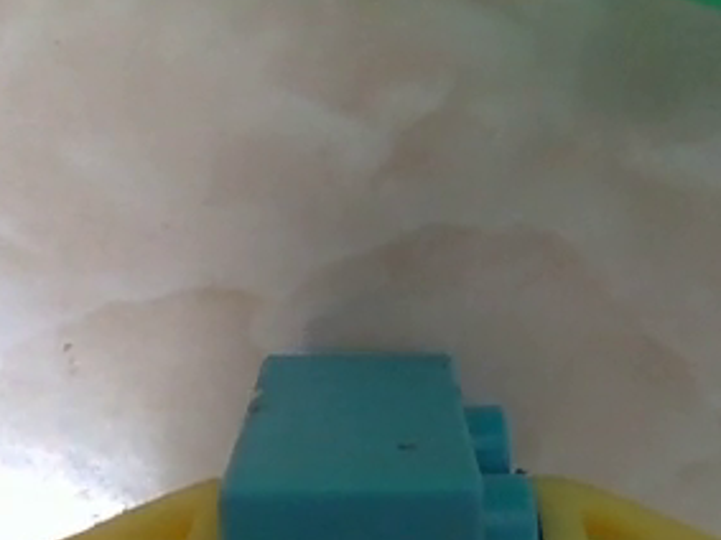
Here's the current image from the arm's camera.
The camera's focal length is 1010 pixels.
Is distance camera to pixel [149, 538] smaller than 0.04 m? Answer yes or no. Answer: No.
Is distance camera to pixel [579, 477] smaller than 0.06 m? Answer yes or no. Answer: No.
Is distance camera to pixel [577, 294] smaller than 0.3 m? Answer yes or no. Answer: Yes.
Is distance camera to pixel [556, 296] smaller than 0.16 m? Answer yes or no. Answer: Yes.
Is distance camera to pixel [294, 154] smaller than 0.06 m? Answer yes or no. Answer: No.
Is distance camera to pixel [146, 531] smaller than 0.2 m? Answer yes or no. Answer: Yes.
